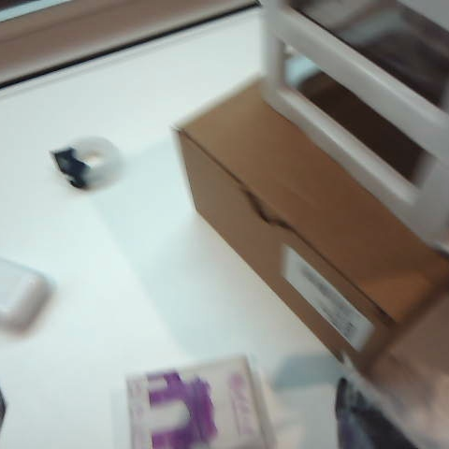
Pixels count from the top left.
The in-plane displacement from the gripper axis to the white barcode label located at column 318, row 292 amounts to 6.9 centimeters right and 6.8 centimeters down.
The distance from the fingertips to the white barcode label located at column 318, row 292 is 15.8 centimeters.
